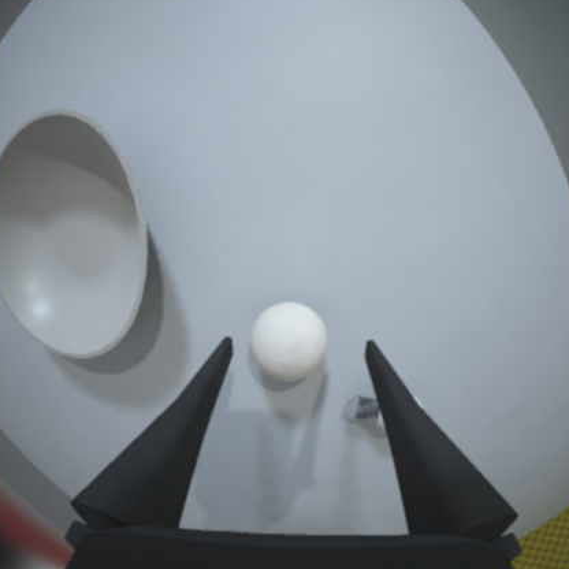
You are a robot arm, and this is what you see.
Input: how far do I still have to push forward to be even with the bowl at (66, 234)
A rough figure will do.
Output: about 0.05 m
Input: Identify whether the bowl is left or right of the gripper in the image.
Output: left
Input: am I lined up on the point at (245, 189) to within 0.033 m
Write 1 for yes and 0 for no.
Output: 0
